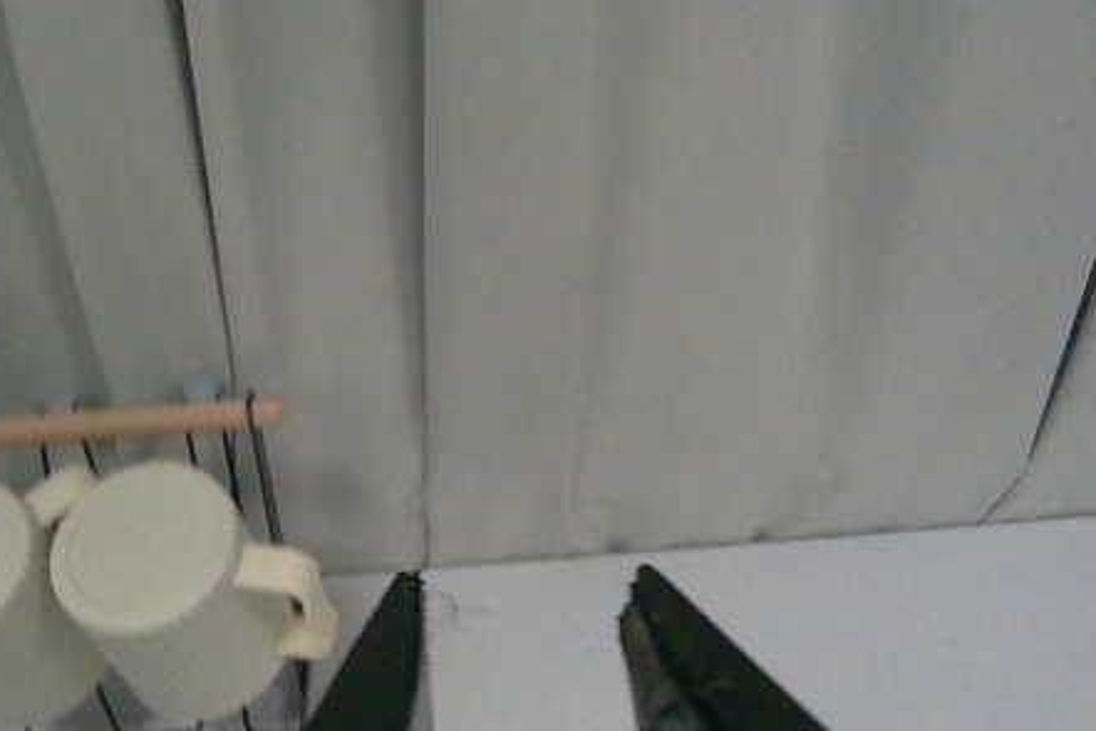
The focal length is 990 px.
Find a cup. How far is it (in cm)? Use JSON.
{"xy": [194, 613], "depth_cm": 36.9}
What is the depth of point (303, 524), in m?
0.558
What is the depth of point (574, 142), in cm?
42.5
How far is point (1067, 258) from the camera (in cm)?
47.4
